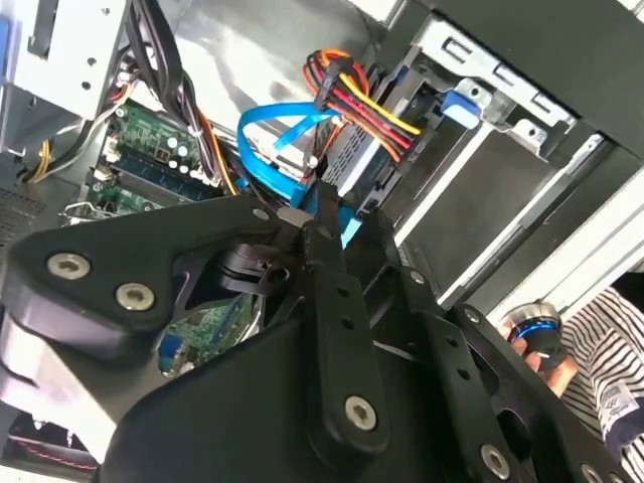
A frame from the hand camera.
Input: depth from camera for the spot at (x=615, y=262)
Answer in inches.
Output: 17.1 inches
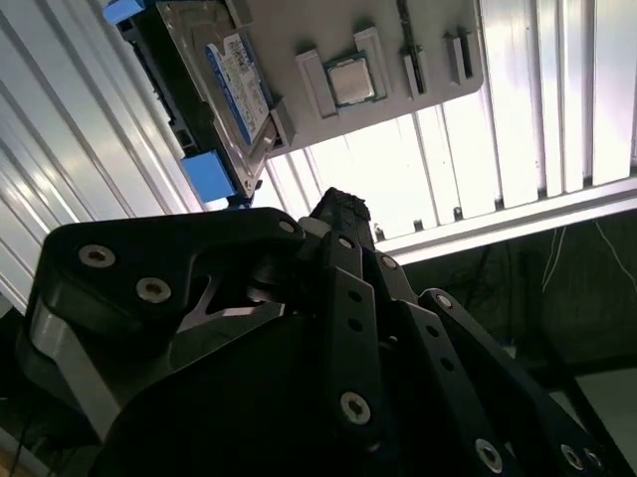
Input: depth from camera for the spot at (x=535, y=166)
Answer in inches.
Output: 14.3 inches
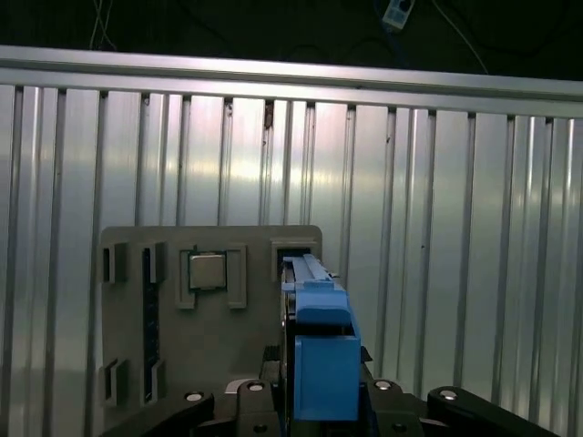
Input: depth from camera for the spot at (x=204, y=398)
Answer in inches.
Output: 4.1 inches
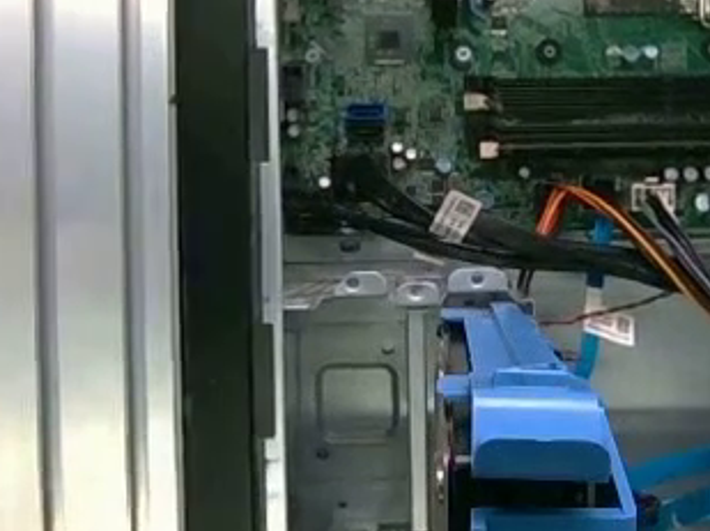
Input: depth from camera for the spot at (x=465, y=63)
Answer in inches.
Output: 15.7 inches
